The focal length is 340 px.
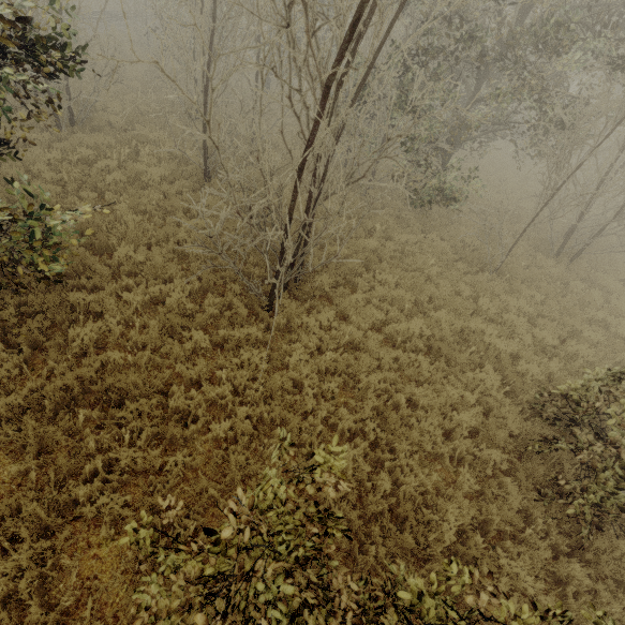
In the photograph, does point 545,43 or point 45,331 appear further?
point 545,43

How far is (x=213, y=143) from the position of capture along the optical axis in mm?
4474

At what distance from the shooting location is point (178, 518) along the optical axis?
4.35 metres

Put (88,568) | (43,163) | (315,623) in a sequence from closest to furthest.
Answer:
(315,623), (88,568), (43,163)

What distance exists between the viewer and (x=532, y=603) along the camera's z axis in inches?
82.7

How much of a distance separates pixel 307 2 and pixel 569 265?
13137 mm

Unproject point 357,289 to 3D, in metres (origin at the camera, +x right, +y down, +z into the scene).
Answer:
(1.17, -0.60, 9.04)

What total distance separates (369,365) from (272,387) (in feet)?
6.49

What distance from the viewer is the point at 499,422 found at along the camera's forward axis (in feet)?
21.7

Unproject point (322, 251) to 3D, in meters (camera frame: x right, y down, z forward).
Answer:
(0.27, -1.81, 10.08)

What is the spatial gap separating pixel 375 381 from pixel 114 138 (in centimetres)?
1211

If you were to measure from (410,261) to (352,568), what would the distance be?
8106mm

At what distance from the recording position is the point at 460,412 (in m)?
6.74

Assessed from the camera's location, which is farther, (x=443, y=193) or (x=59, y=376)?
(x=443, y=193)

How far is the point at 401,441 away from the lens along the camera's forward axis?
5.68 meters

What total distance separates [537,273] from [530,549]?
876cm

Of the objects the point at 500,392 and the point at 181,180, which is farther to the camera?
the point at 181,180

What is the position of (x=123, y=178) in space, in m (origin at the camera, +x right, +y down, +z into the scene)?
(-5.46, -3.88, 9.74)

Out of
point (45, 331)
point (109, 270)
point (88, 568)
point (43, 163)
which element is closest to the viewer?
point (88, 568)

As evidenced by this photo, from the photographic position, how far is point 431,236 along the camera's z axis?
11.6 m

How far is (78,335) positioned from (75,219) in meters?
1.93

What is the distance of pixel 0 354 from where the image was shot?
5.30 metres

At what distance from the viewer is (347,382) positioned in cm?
677
